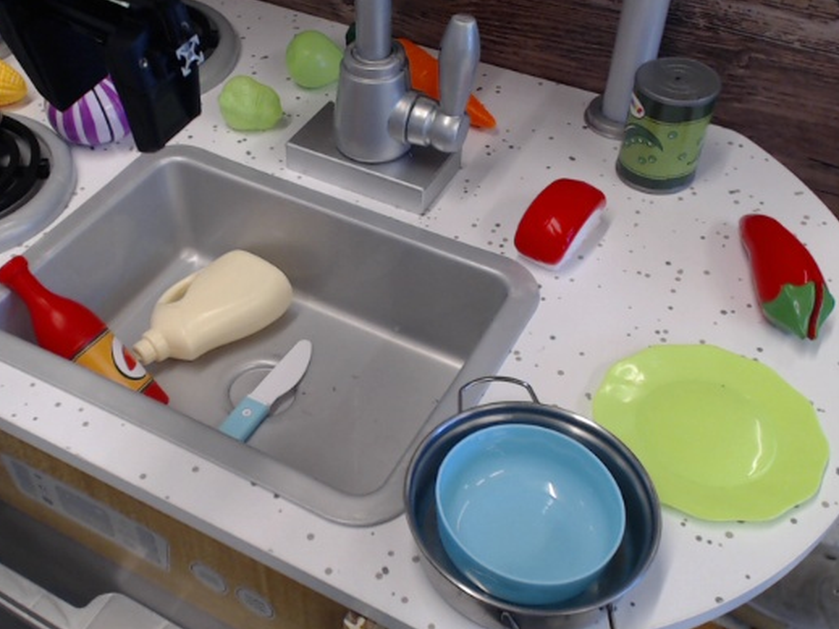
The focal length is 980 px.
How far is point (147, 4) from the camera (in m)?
0.30
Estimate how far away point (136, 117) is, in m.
0.34
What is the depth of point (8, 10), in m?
0.34
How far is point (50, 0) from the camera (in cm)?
33.7
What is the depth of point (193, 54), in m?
0.32
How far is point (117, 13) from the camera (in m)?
0.33
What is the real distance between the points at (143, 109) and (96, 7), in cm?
3.8
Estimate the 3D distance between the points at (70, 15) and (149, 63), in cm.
4.1
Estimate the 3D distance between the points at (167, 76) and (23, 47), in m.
0.07
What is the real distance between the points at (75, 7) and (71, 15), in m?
0.003
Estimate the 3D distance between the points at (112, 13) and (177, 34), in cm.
3.3
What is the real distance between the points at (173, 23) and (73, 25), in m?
0.05
